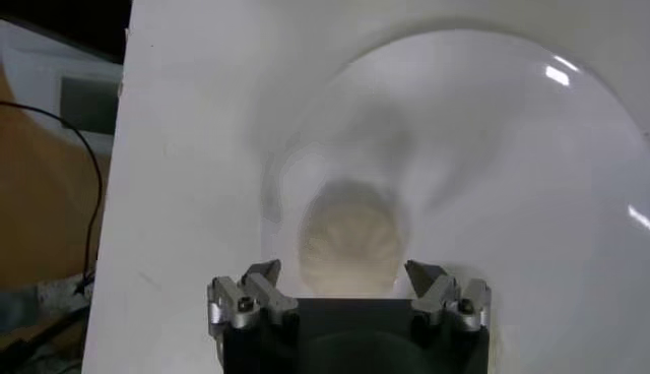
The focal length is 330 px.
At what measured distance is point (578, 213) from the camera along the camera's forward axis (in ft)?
0.898

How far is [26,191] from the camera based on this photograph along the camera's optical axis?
0.979m

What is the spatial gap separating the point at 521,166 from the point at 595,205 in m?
0.068

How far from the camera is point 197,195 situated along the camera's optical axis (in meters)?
0.284

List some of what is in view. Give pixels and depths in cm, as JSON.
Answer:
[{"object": "baozi", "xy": [348, 244], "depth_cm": 27.7}]

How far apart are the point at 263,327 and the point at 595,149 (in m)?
0.286

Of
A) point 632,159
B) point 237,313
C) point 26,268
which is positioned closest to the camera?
point 237,313

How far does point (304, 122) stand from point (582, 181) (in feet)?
0.762

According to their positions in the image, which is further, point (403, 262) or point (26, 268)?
point (26, 268)

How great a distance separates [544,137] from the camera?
0.269 metres

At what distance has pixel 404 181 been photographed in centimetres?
27.6

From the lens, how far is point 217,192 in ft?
0.931

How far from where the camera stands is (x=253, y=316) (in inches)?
5.48

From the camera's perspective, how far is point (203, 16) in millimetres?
282

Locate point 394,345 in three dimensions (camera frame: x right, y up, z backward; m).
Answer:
(0.026, -0.061, -0.129)

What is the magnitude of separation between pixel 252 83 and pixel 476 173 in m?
0.203

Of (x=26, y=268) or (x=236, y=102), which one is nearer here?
(x=236, y=102)

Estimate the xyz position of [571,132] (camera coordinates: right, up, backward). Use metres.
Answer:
(0.195, 0.045, -0.265)
